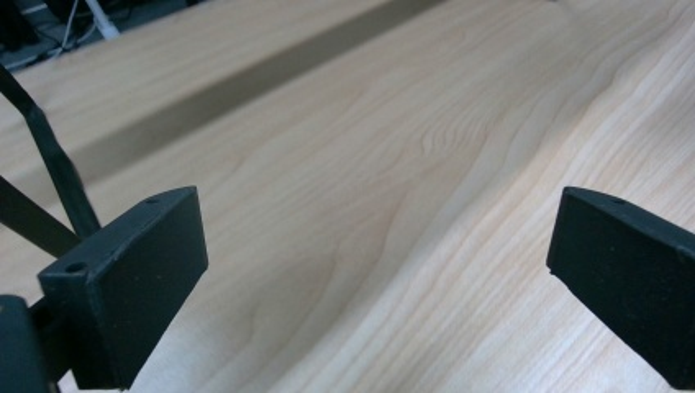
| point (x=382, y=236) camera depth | 17.3 centimetres |
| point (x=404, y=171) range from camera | 19.8 centimetres |
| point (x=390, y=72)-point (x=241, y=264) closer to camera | Point (x=241, y=264) |
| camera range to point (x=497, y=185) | 18.9 centimetres |
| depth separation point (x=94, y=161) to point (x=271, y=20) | 10.5 centimetres |
